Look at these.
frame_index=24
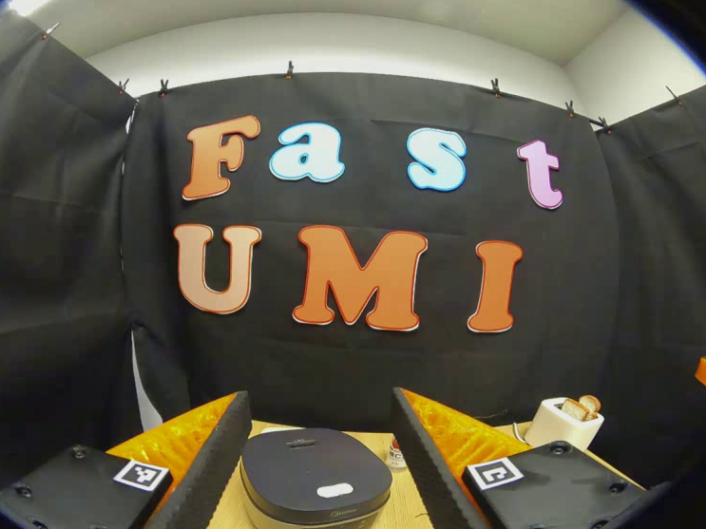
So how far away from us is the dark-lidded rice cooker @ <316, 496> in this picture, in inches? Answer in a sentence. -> The camera is 11.2 inches from the dark-lidded rice cooker @ <316, 496>.
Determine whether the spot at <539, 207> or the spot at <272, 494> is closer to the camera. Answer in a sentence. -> The spot at <272, 494> sits closer.
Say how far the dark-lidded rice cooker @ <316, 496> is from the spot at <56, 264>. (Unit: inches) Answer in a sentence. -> It's about 35.7 inches.
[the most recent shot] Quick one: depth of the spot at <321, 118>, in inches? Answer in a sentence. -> Its depth is about 34.5 inches.
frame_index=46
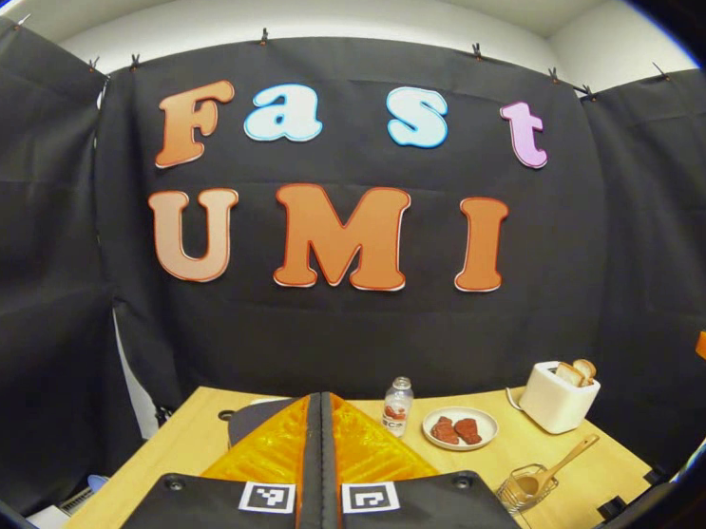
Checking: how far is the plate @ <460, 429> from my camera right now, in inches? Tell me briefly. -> 24.9 inches from the camera.
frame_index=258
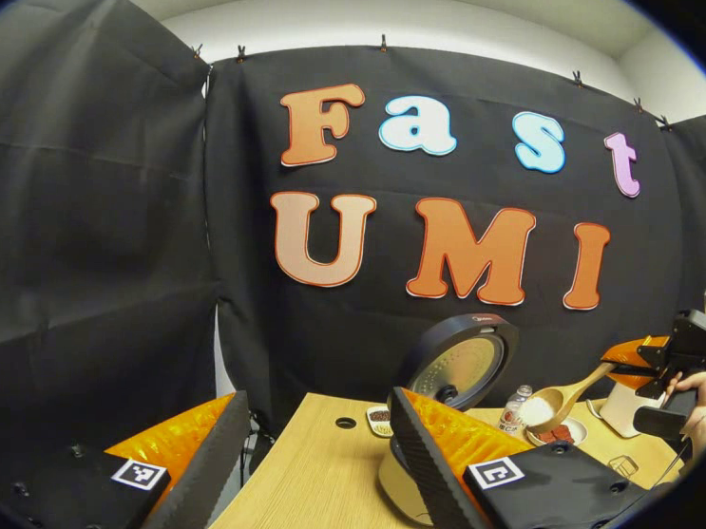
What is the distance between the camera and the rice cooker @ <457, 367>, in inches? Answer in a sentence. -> Its depth is about 18.8 inches.
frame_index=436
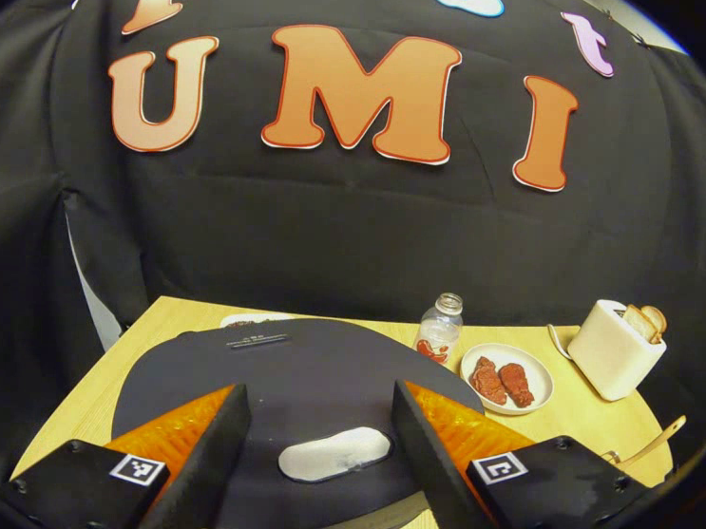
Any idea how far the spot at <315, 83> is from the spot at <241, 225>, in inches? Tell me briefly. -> Looks like 14.4 inches.
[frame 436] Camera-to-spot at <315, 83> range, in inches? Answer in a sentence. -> I'd estimate 18.3 inches.
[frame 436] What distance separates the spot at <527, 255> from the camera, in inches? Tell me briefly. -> Looks like 25.6 inches.
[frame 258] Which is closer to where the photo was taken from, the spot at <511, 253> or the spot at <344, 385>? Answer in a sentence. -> The closer one is the spot at <511, 253>.
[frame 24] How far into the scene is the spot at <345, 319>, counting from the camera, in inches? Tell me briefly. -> 33.5 inches.
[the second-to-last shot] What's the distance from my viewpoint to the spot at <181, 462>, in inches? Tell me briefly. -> Close to 2.7 inches.
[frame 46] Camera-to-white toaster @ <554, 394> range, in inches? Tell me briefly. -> Roughly 22.9 inches.
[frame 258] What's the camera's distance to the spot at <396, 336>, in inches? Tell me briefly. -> Around 35.0 inches.
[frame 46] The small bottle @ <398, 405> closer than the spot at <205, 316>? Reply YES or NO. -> YES
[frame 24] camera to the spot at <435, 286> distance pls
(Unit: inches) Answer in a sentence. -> I'd estimate 33.8 inches.
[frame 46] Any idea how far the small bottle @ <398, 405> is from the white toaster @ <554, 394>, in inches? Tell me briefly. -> roughly 16.5 inches
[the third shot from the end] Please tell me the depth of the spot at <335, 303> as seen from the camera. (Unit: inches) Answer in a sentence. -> That's 33.3 inches.
